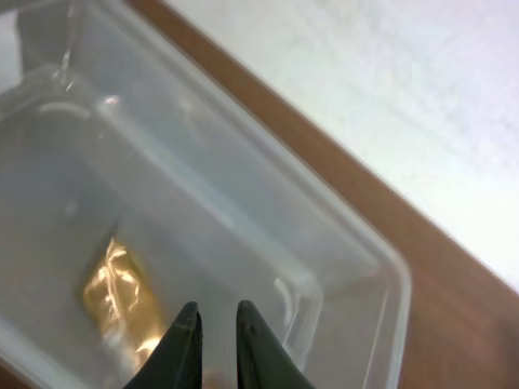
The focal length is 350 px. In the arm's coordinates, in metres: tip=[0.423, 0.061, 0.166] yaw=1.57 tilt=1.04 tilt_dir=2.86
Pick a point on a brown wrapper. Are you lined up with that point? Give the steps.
Brown wrapper: pixel (119, 300)
Spot straight below the gripper: (104, 362)
Gap right in the picture ≈ 0.003 m
Gap up in the picture ≈ 0.041 m
Picture right, in the arm's axes = (cos(yaw), sin(yaw)) = (cos(1.57), sin(1.57)) = (0.001, 1.000)
Picture up, in the arm's axes = (-sin(yaw), cos(yaw)) = (-1.000, 0.001)
Move = gap right * picture right + gap up * picture up = 0.003 * (0.001, 1.000) + 0.041 * (-1.000, 0.001) = (-0.041, 0.003) m
Target = tip + move = (0.423, 0.061) + (-0.041, 0.003) = (0.382, 0.064) m
Length of the move = sqrt((-0.041)^2 + 0.003^2) = 0.041 m
Lined up (within 0.02 m)? 0.041 >= 0.02, so no
